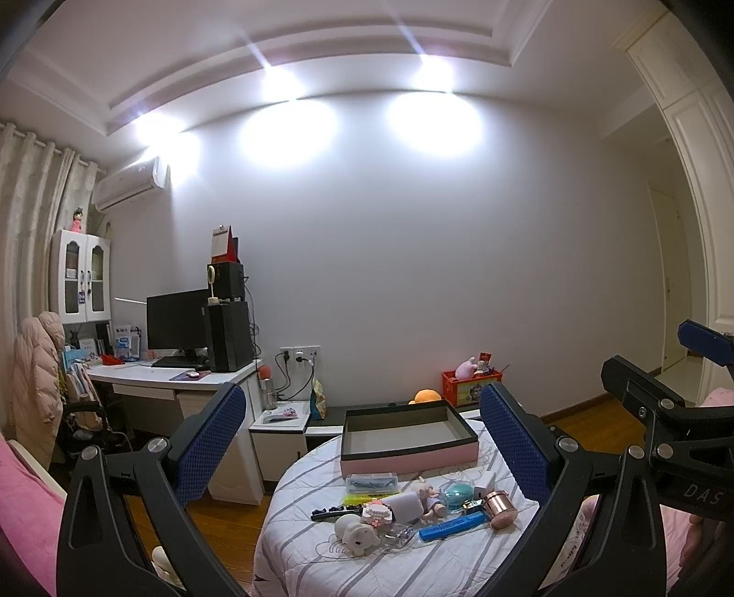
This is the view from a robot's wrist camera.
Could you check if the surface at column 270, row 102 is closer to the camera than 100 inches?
Yes
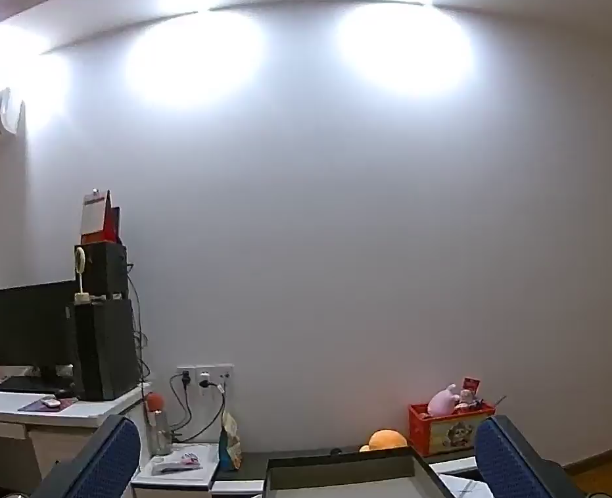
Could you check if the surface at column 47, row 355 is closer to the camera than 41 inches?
No
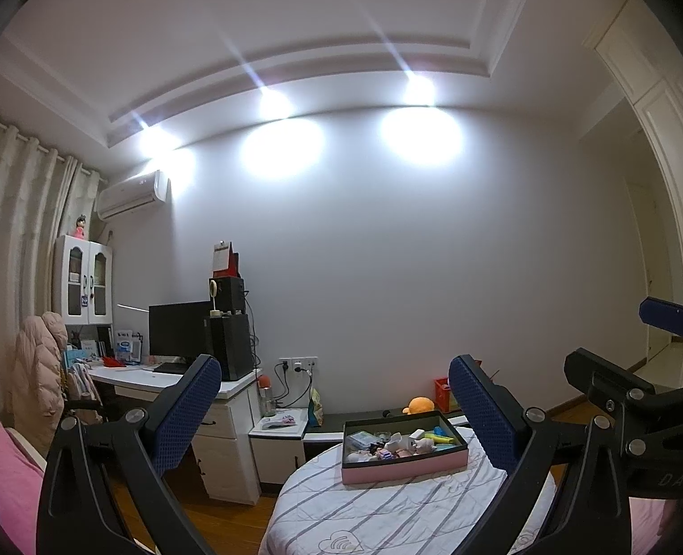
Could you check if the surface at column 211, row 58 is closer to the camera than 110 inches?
Yes
